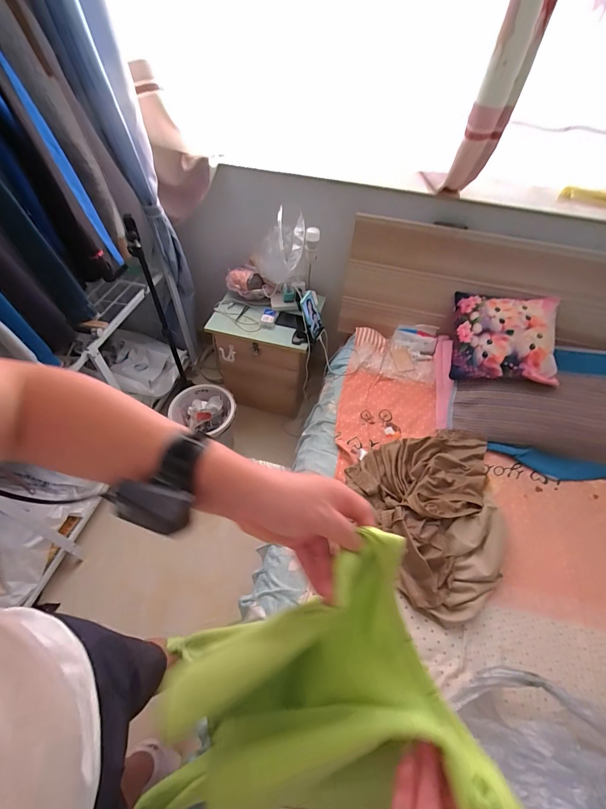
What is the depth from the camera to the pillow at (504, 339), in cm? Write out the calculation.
Edge pixels: (452, 339), (555, 339)
Real span across the line of sight ~ 36.4 cm
Apparent span = 555 - 452 = 103 px
Focal length ~ 360 px
Depth = focal length * real span / apparent span = 360 * 36.4 / 103 = 127.2 cm
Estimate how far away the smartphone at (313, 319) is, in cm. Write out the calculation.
Edge pixels: (306, 291), (317, 339)
Real span across the line of sight ~ 19.2 cm
Apparent span = sqrt((317 - 306)**2 + (339 - 291)**2) = 49 px
Depth = focal length * real span / apparent span = 360 * 19.2 / 49 = 141.1 cm
